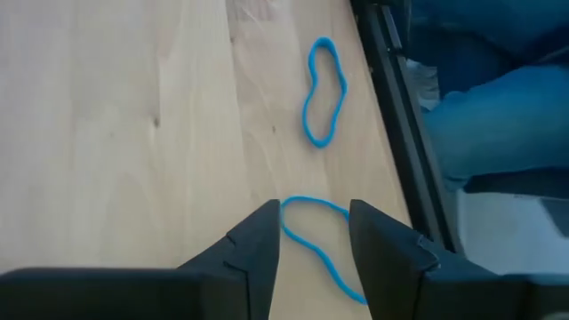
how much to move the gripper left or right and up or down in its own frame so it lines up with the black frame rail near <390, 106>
right by 61 mm; up by 25 mm
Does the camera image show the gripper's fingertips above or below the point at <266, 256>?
above
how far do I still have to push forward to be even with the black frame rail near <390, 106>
103 mm
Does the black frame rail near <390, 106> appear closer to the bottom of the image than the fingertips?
no
